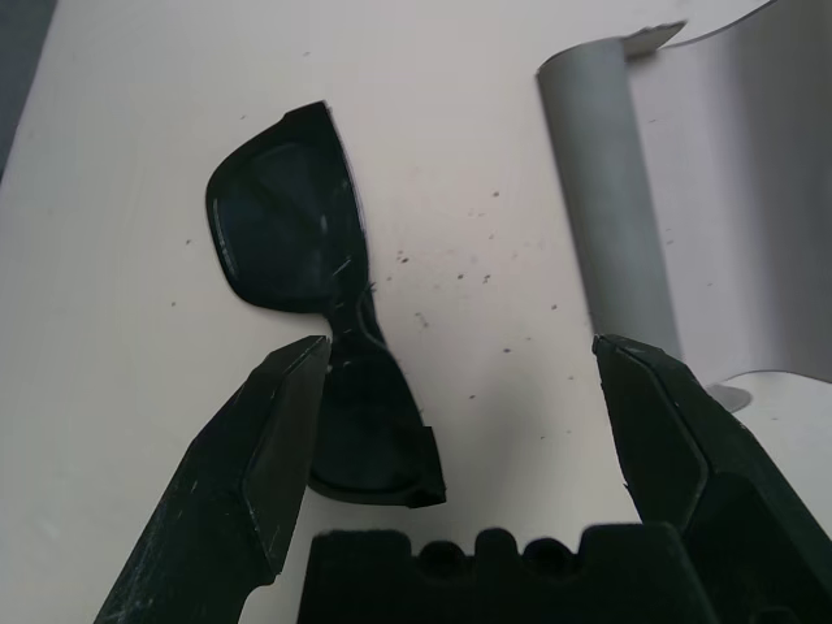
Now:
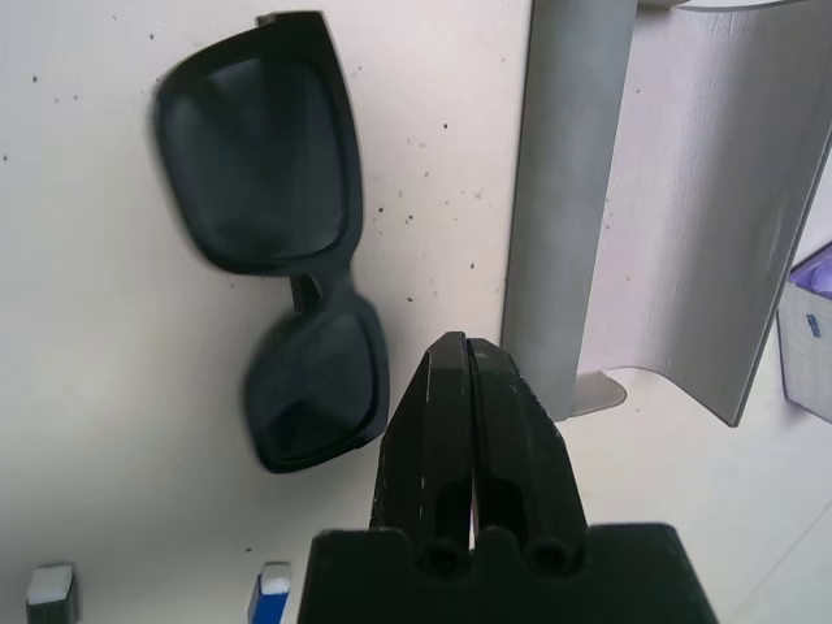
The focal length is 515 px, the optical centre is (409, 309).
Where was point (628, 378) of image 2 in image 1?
[749, 383]
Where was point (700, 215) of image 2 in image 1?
[758, 207]
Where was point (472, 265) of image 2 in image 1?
[554, 306]
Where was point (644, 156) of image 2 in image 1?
[681, 171]
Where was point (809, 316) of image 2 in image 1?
out of view
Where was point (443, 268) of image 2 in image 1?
[529, 314]
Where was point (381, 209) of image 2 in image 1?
[460, 276]
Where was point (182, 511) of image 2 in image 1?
hidden
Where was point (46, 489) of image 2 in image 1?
hidden
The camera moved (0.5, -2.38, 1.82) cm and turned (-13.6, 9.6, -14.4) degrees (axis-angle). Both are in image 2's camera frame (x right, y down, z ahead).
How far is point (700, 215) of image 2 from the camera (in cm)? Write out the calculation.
Same point in image 1: (758, 207)
Lens distortion: small
Without the rotation = (758, 207) rotated by (13.6, -9.6, 14.4) degrees = (687, 168)
Parallax in y = 168 - 215 = -47 px
Pixels from centre = 168 - 309 = -141 px
Depth = (focal length · move down - pixels from centre · move ahead) / parallax = (515 · (-2.38) - (-141) · 1.82) / (-47) = (-1225.7 - (-256.62)) / (-47) = -969.08 / (-47) = 20.6 cm
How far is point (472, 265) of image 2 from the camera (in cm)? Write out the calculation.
Same point in image 1: (554, 306)
Lens distortion: small
Without the rotation = (554, 306) rotated by (13.6, -9.6, 14.4) degrees = (478, 210)
Parallax in y = 210 - 265 = -55 px
Pixels from centre = 210 - 309 = -99 px
Depth = (focal length · move down - pixels from centre · move ahead) / parallax = (515 · (-2.38) - (-99) · 1.82) / (-55) = (-1225.7 - (-180.18)) / (-55) = -1045.52 / (-55) = 19.0 cm
